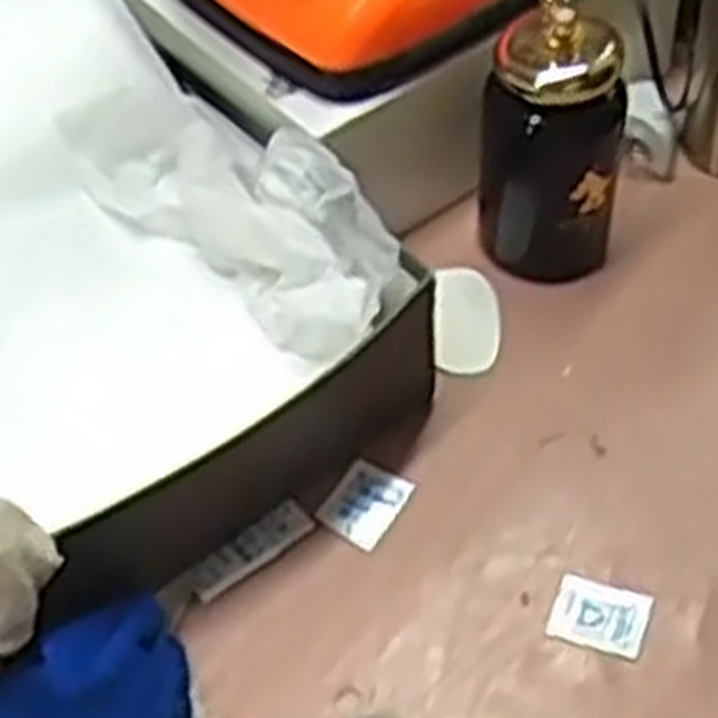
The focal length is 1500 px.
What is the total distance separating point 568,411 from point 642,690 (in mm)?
164

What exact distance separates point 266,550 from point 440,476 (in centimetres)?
9.7

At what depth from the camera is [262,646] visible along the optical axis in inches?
29.03

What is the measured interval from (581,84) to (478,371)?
0.533ft

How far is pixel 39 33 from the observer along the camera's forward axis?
2.657 feet

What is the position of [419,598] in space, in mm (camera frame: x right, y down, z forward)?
(29, 116, 728)

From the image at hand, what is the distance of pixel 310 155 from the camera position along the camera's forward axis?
2.489 feet

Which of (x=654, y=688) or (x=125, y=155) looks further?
(x=125, y=155)

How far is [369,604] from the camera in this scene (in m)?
0.73

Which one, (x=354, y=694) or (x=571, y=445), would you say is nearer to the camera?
(x=354, y=694)

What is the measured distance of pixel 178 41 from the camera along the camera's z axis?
834mm

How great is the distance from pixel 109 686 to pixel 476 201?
366 mm

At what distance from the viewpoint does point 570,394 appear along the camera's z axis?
2.620ft

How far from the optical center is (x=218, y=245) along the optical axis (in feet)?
2.54

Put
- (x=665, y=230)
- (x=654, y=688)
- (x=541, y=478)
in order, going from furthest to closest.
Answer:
(x=665, y=230) > (x=541, y=478) > (x=654, y=688)

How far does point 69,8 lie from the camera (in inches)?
32.38

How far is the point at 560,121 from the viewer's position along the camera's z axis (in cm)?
77.5

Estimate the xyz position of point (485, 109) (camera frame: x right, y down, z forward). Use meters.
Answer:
(0.068, -0.134, 0.803)

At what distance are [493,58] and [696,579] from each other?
0.29 metres

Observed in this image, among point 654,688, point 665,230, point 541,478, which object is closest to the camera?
point 654,688

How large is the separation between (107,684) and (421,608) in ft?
0.51

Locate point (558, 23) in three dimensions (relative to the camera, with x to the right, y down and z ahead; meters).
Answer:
(0.101, -0.170, 0.752)

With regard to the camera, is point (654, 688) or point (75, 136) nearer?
point (654, 688)
